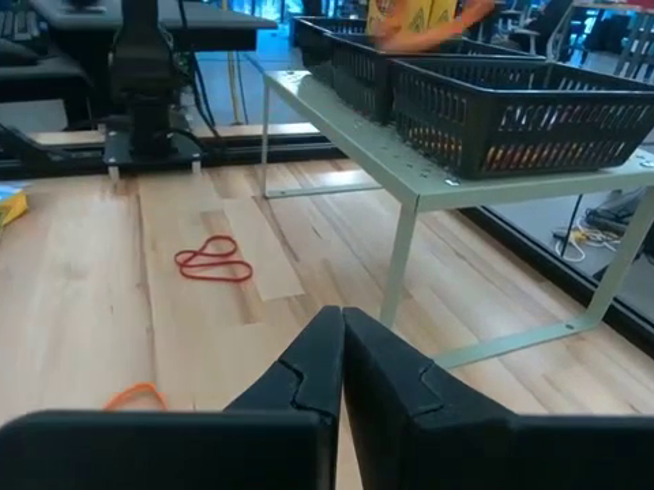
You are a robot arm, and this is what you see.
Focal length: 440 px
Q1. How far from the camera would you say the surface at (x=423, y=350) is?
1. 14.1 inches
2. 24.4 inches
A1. 1

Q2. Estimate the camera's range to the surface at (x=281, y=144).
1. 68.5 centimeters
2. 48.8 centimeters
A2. 1

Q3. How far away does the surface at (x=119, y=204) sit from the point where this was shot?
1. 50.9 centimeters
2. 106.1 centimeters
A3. 1

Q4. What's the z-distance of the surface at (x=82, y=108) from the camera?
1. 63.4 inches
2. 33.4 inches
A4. 2

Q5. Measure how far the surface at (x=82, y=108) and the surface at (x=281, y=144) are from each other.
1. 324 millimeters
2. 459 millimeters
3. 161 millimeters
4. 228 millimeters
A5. 2

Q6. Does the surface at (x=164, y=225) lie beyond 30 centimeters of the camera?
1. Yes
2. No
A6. 1

